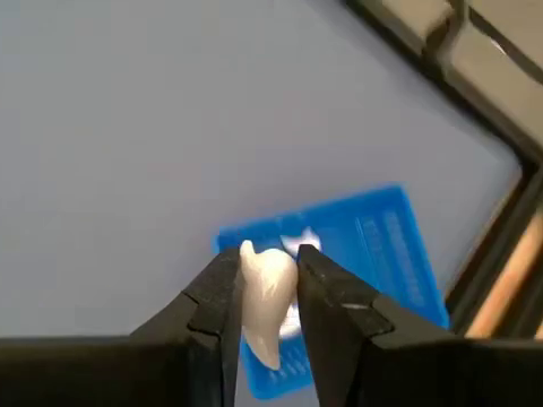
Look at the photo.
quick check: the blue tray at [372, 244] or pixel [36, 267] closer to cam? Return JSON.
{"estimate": "pixel [36, 267]"}

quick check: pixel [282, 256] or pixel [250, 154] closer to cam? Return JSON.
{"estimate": "pixel [282, 256]"}

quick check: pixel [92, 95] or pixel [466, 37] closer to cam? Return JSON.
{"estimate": "pixel [92, 95]"}

